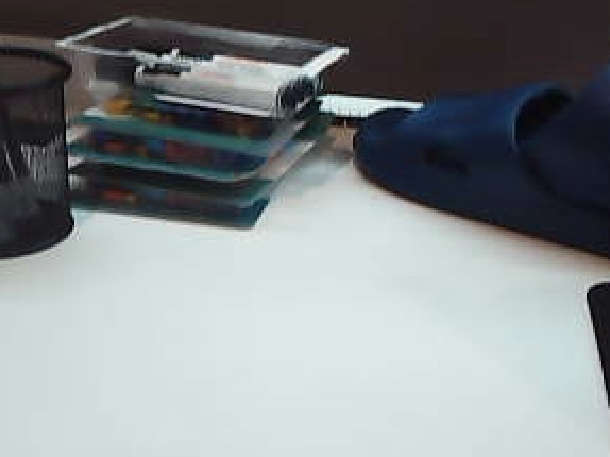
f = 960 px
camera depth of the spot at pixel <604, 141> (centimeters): 56
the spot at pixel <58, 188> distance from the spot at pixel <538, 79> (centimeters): 39
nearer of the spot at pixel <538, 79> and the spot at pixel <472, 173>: spot at pixel <472, 173>
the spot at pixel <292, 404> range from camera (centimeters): 43
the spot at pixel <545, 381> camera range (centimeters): 45
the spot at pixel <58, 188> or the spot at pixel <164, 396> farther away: spot at pixel <58, 188>
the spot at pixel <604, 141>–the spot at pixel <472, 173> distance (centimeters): 9
